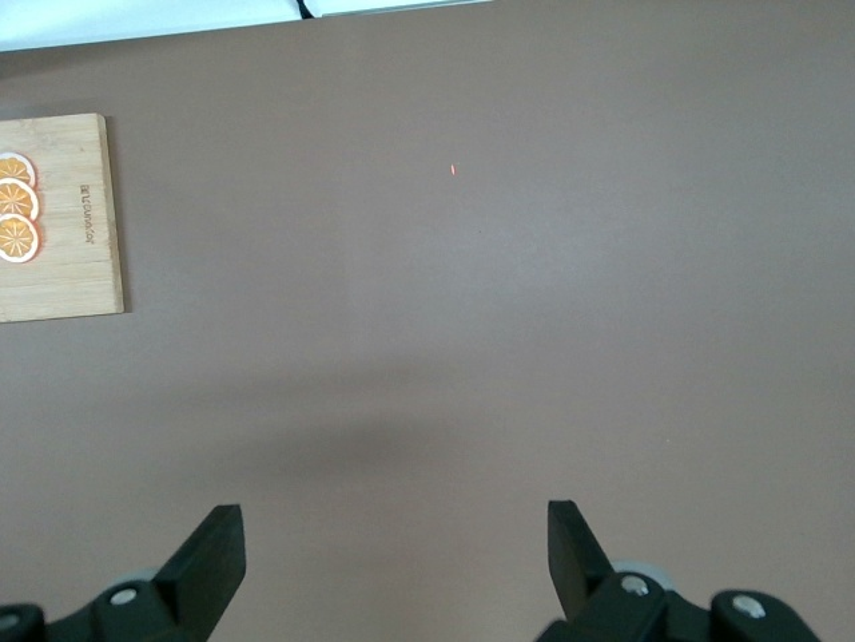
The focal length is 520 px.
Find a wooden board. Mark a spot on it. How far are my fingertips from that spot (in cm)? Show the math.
Where the fingertips would meet: at (396, 511), depth ≈ 16.4 cm
Wooden board: at (72, 277), depth ≈ 61.3 cm
Forward = object depth − fingertip depth = 61.3 − 16.4 = 44.9 cm
Right of the fingertips ≈ -41.8 cm
Down from the fingertips ≈ -11.4 cm
Total distance = √(forward² + right² + down²) = √(44.9² + (-41.8)² + (-11.4)²) = 62.4 cm
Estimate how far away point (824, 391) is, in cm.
60.8
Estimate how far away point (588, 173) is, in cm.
60.6
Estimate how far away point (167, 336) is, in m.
0.63
